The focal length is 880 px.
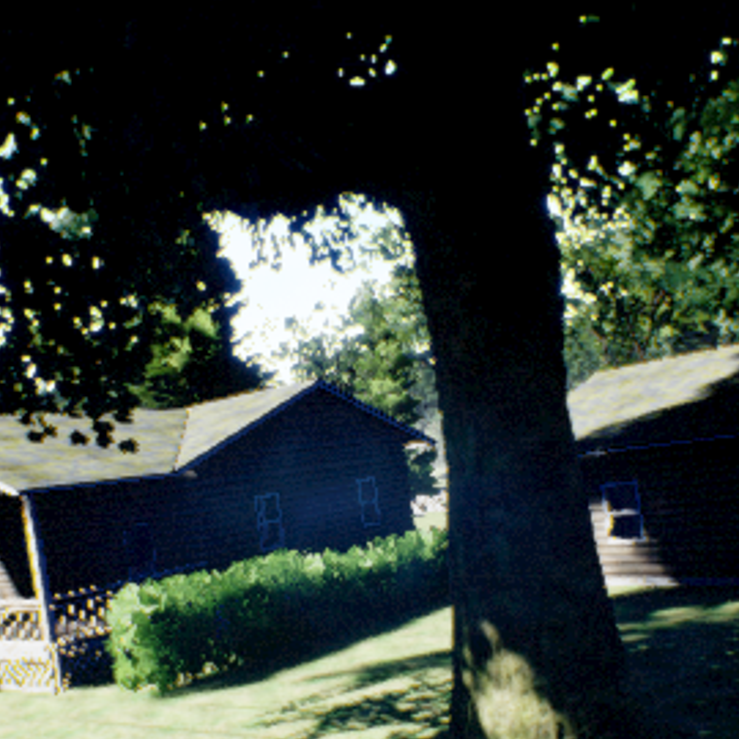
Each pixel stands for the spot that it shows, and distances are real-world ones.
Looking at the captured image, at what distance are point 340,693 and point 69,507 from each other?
44.5ft

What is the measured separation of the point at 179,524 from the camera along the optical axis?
22847 millimetres

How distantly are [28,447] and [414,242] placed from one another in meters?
14.7

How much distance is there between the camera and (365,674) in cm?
1615

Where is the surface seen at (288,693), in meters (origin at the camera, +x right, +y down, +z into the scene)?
(-1.50, 6.04, 15.43)

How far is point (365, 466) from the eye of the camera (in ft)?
94.5

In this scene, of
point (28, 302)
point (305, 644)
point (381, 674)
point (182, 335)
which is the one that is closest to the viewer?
point (28, 302)

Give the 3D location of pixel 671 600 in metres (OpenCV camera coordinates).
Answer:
(6.81, 5.30, 19.41)

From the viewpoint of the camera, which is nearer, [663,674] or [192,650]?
[663,674]

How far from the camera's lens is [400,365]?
68966mm

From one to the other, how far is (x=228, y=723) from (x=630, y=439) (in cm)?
1194

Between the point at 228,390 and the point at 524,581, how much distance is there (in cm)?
3392

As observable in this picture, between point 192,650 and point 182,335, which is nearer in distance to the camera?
point 192,650

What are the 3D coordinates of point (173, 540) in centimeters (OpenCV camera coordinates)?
(-528, 469, 2297)

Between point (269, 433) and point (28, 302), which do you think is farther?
point (269, 433)

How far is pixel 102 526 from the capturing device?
80.8 ft

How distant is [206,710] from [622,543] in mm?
12002

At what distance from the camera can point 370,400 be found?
68.5 metres

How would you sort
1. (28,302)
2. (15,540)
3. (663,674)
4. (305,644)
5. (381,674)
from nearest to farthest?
(28,302) < (663,674) < (381,674) < (305,644) < (15,540)

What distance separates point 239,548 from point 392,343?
151ft

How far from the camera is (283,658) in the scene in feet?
61.3

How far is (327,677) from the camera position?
53.6 feet

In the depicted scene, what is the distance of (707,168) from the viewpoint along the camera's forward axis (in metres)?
31.4
